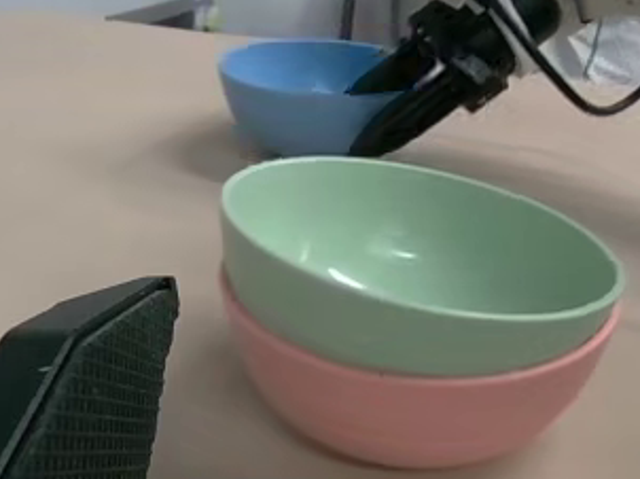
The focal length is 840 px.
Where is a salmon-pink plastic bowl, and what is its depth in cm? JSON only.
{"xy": [416, 401], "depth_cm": 22.1}
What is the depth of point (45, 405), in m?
0.068
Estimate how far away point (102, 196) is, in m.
0.459
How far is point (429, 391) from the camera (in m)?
0.219
